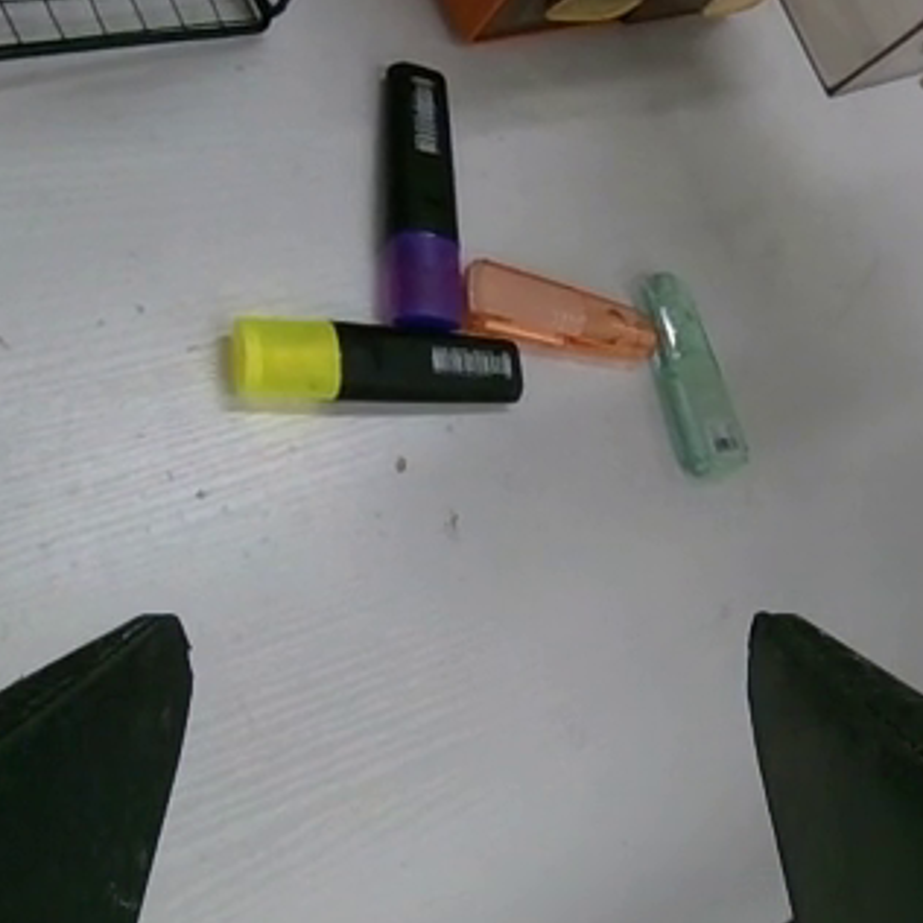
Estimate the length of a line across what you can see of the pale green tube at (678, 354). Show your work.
True span ≈ 8.5 cm
Edge pixels: (652, 275), (719, 474)
Apparent span = √((719 − 652)² + (474 − 275)²) = 210 px
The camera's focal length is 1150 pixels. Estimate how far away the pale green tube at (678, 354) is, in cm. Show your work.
Depth = focal length × true span ÷ apparent span = 1150 × 8.5 ÷ 210 = 46.5 cm
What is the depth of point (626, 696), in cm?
41.5
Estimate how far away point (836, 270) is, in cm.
52.8
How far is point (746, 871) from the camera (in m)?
0.42
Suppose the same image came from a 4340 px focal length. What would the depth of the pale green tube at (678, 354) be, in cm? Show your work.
Depth = focal length × true span ÷ apparent span = 4340 × 8.5 ÷ 210 = 175.7 cm
